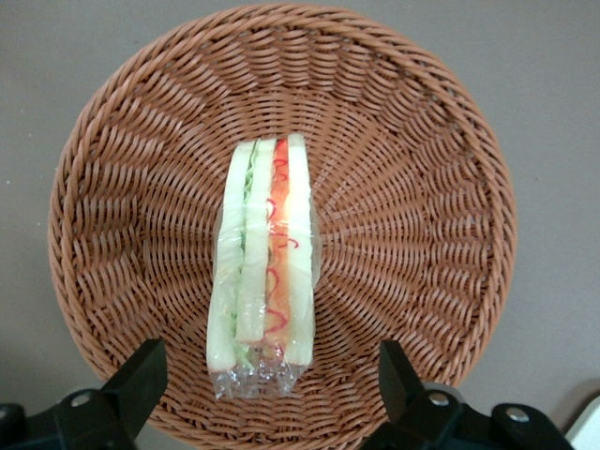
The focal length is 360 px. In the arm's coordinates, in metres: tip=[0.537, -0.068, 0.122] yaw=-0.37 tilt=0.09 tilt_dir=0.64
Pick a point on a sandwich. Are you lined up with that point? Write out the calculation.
Sandwich: pixel (267, 253)
Spot straight below the gripper: (275, 346)
Error right in the image ≈ -0.004 m
Error up in the image ≈ 0.038 m
Image right, in the arm's axes = (cos(yaw), sin(yaw)) = (cos(-0.37), sin(-0.37)) = (0.932, -0.362)
Image up, in the arm's axes = (-sin(yaw), cos(yaw)) = (0.362, 0.932)
Move = error right × image right + error up × image up = -0.004 × (0.932, -0.362) + 0.038 × (0.362, 0.932) = (0.010, 0.037) m
Goal = tip + move = (0.537, -0.068) + (0.010, 0.037) = (0.547, -0.031) m
Length of the move = √(0.010² + 0.037²) = 0.038 m
Lined up (within 0.02 m)? 0.038 ≥ 0.02, so no
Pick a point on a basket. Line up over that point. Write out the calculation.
Basket: pixel (412, 187)
Spot straight below the gripper: (275, 346)
Error right in the image ≈ 0.099 m
Error up in the image ≈ 0.072 m
Image right, in the arm's axes = (cos(yaw), sin(yaw)) = (cos(-0.37), sin(-0.37)) = (0.932, -0.362)
Image up, in the arm's axes = (-sin(yaw), cos(yaw)) = (0.362, 0.932)
Move = error right × image right + error up × image up = 0.099 × (0.932, -0.362) + 0.072 × (0.362, 0.932) = (0.118, 0.031) m
Goal = tip + move = (0.537, -0.068) + (0.118, 0.031) = (0.655, -0.037) m
Length of the move = √(0.118² + 0.031²) = 0.122 m
Lined up before moving (within 0.02 m)? 0.122 ≥ 0.02, so no
